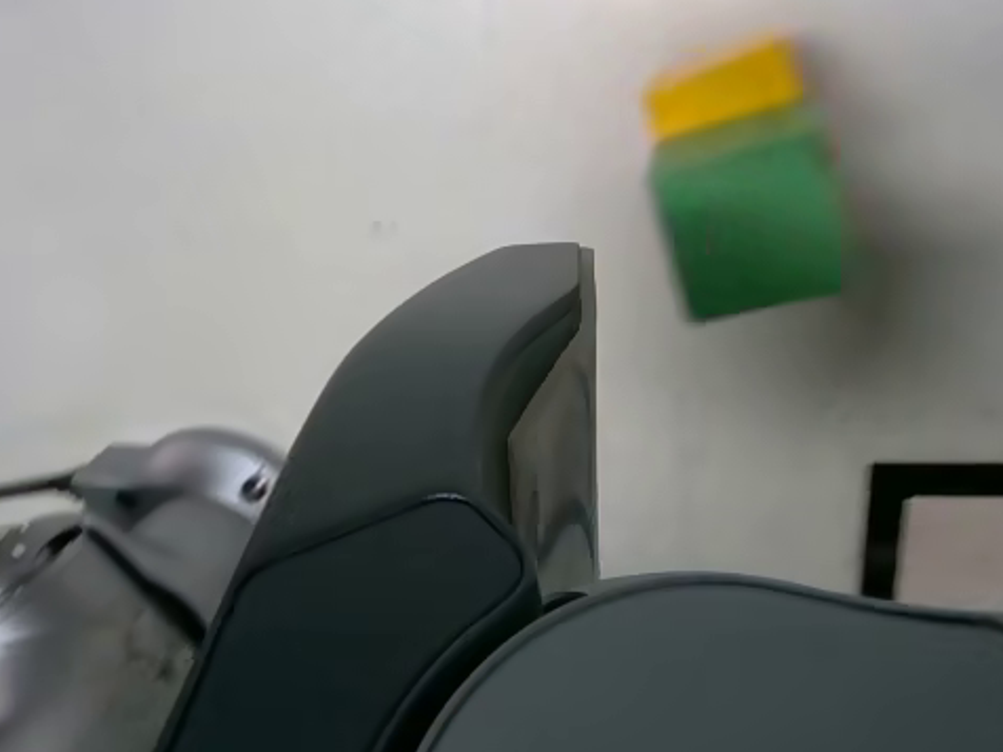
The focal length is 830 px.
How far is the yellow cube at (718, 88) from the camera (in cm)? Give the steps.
True size ~ 5.1 cm
Opposite edges: (648, 108), (798, 66)
Size in pixels = sqrt((798 - 648)**2 + (108 - 66)**2) = 156 px
Depth = focal length * true size / size in pixels = 830 * 5.1 / 156 = 27.1 cm
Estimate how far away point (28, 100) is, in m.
0.334
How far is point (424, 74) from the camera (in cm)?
30.2
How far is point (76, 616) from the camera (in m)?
0.330
